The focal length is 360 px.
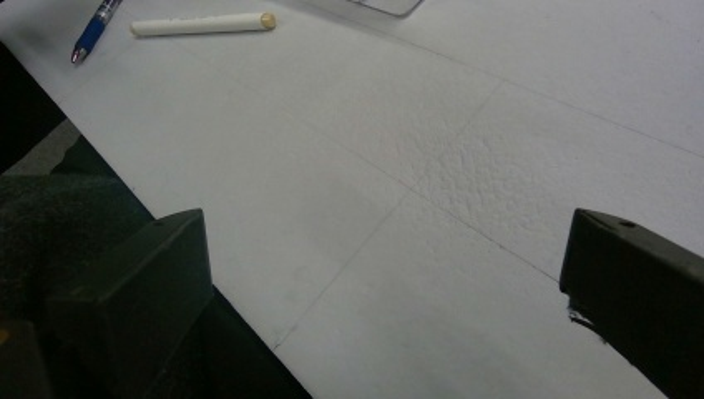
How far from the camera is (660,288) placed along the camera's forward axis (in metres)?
0.067

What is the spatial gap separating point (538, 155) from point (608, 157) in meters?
0.032

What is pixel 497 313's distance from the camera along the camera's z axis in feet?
0.526

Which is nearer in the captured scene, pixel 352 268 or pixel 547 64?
pixel 352 268

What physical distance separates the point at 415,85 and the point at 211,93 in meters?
0.153

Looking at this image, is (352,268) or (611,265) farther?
(352,268)

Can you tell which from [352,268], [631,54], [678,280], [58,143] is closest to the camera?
[678,280]

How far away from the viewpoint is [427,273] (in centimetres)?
17.5

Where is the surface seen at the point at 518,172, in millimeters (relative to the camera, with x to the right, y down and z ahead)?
(88, -14, 189)

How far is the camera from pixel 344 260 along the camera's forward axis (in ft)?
0.617

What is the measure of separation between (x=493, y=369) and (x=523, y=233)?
64 millimetres

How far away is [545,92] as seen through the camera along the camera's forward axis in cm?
20.7

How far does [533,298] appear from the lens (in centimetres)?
16.0

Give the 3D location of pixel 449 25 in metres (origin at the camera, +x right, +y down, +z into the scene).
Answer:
(0.068, -0.120, 0.250)

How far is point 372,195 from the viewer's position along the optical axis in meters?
0.202

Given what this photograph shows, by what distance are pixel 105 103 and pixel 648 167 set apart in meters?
0.376

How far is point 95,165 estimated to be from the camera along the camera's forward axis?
0.292m

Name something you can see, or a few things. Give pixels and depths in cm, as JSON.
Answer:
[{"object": "white stick", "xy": [203, 24], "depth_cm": 30.3}, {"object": "blue pen", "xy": [92, 32], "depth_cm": 34.2}]
